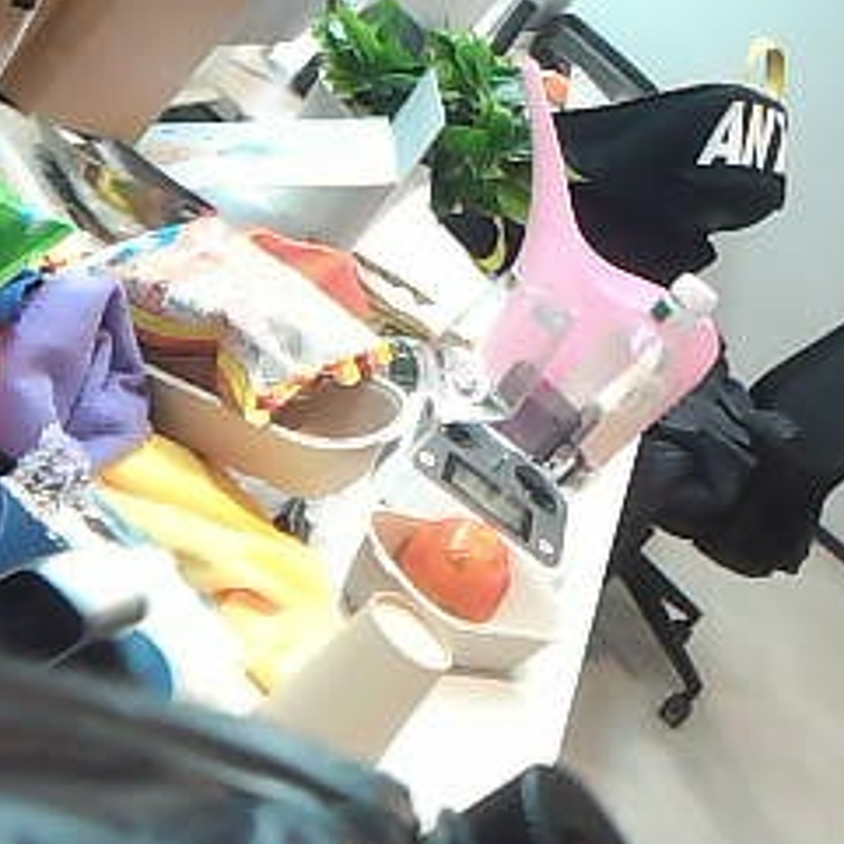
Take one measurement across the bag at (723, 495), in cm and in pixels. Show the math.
True size ≈ 32.9 cm
Edges: (697, 548), (768, 411)
Apparent size = sqrt((768 - 697)^2 + (548 - 411)^2) = 154 px
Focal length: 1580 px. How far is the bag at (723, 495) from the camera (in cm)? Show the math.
Distance = focal length * true size / apparent size = 1580 * 32.9 / 154 = 337.5 cm
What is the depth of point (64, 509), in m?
0.845
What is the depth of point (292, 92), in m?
2.173
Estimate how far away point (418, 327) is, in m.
1.457
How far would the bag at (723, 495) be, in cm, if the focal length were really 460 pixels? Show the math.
Distance = focal length * true size / apparent size = 460 * 32.9 / 154 = 98.3 cm
